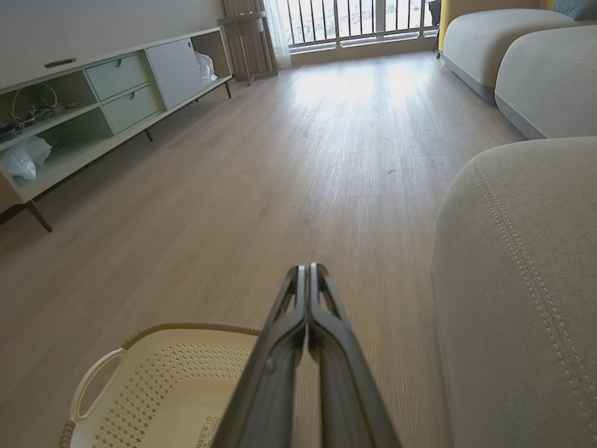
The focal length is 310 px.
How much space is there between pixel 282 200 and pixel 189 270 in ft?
1.27

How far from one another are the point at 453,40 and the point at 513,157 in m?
1.94

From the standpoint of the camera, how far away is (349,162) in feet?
4.03

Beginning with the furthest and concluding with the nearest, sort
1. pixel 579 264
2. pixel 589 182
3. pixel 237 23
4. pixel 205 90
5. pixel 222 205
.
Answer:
pixel 237 23 > pixel 205 90 > pixel 222 205 > pixel 589 182 > pixel 579 264

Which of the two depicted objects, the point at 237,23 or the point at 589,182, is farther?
the point at 237,23

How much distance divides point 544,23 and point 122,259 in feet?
5.92

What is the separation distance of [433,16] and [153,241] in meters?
2.88

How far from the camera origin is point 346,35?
3.07 m

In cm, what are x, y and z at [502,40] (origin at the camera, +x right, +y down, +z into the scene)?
(85.6, -77.4, 124.5)

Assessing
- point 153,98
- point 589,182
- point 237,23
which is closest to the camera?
point 589,182

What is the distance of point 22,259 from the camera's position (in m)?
1.07

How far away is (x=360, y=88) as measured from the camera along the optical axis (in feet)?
6.85

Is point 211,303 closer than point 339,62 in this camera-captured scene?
Yes

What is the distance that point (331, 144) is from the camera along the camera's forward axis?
1397 mm

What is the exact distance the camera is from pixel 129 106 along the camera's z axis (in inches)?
58.85

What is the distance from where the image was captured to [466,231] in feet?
1.25

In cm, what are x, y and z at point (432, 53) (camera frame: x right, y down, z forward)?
(117.2, -149.5, 263.6)

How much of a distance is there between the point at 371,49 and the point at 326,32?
0.51 metres

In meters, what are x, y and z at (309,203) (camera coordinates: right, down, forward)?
(0.037, -0.069, 1.028)

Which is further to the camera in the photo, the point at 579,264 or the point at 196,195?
the point at 196,195

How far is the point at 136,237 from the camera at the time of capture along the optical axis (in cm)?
104.5

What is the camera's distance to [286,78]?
277.9cm

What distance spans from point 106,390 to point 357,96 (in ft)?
6.39
